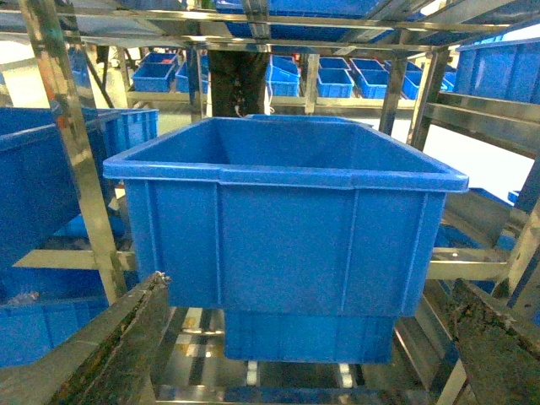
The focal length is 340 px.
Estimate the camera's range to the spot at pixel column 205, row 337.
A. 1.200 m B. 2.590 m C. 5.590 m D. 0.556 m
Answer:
A
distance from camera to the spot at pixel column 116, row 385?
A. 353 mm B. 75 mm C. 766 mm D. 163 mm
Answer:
B
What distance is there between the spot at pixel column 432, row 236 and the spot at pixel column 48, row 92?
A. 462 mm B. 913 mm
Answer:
A
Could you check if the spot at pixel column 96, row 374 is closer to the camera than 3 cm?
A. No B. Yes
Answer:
A
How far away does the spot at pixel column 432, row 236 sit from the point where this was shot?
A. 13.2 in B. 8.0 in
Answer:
A
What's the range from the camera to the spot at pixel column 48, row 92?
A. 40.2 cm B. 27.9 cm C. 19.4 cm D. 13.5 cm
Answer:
A
